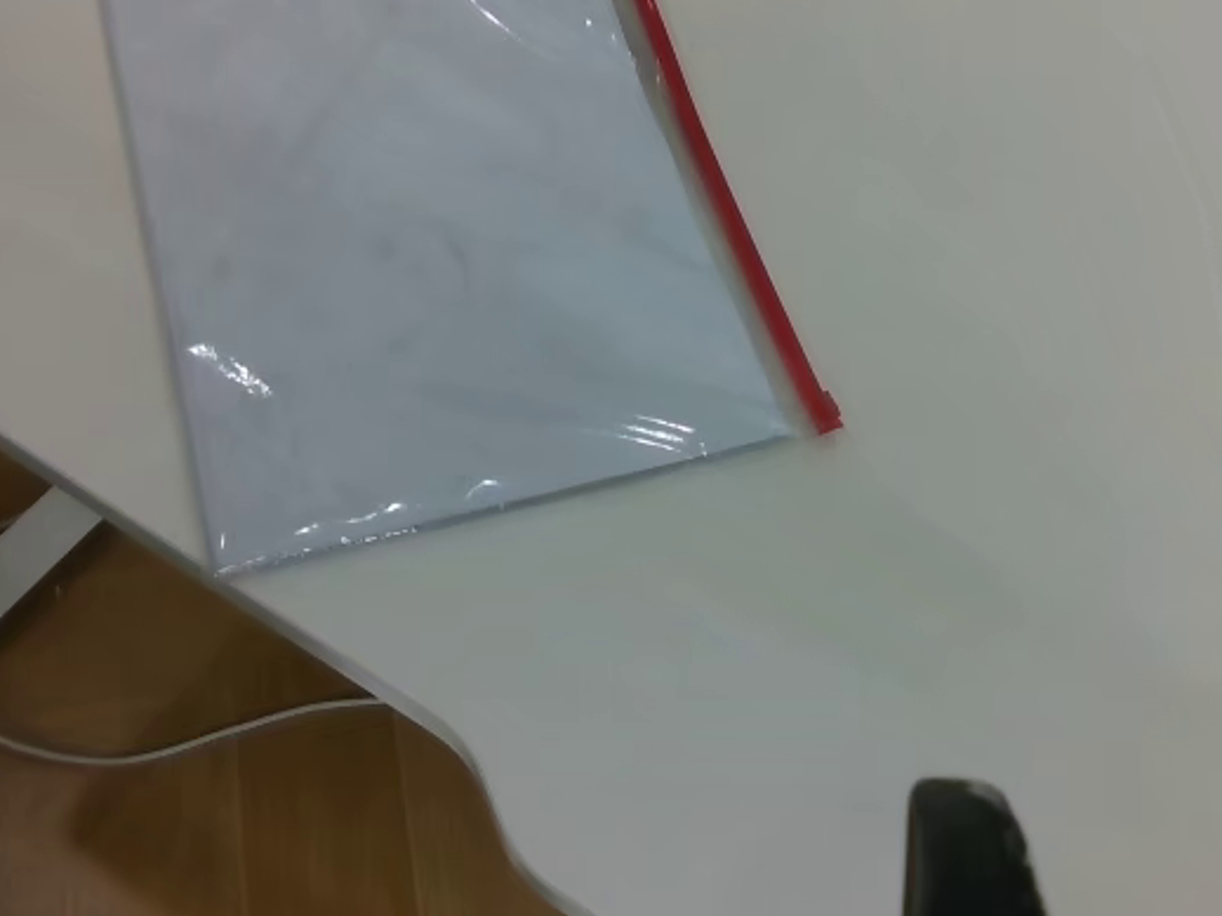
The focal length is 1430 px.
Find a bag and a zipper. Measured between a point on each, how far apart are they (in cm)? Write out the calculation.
Bag: at (434, 241), depth: about 58.8 cm
Zipper: at (714, 203), depth: about 60.7 cm
Gap in the image plane: about 11.7 cm
Depth gap = 60.7 - 58.8 = 1.9 cm
Total distance = sqrt(gap in the image plane^2 + depth gap^2) = sqrt(11.7^2 + 1.9^2) = 11.9 cm
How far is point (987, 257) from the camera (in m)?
0.603
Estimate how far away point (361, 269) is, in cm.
57.8
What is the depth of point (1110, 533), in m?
0.542
